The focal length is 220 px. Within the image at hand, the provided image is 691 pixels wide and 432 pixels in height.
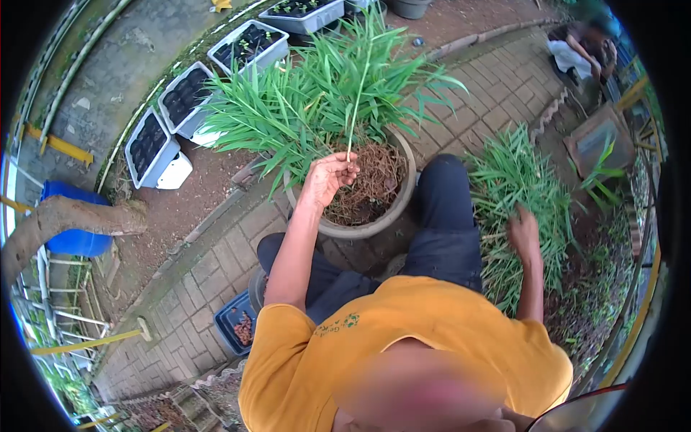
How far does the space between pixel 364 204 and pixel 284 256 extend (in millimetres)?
414

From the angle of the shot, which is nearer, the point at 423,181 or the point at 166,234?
the point at 423,181

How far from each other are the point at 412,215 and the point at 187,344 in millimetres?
1430

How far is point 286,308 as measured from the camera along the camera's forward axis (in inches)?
13.47

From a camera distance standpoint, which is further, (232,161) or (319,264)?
(232,161)

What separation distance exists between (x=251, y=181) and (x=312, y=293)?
717mm

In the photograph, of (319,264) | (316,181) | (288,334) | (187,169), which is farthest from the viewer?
(187,169)

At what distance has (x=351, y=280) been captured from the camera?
49.9cm

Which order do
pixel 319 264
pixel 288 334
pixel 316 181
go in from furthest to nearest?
pixel 319 264 > pixel 316 181 > pixel 288 334

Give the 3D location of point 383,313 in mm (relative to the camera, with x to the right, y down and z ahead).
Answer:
(58, 128, 255)

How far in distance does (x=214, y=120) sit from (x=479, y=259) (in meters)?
0.78

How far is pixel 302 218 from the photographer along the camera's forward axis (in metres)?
0.41

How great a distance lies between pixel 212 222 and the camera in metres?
1.01

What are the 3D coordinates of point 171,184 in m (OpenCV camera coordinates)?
(-0.863, -0.142, 0.906)

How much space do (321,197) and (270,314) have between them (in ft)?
0.76

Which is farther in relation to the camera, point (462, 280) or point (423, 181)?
point (423, 181)

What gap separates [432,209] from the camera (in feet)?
1.50

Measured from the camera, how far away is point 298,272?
0.40 metres

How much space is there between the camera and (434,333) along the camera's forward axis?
0.20 metres

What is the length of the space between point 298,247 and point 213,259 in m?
0.83

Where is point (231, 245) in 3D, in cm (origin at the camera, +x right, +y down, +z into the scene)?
(-52.0, 16.7, 98.7)

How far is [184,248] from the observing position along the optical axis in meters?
1.00

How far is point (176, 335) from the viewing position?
3.065 ft
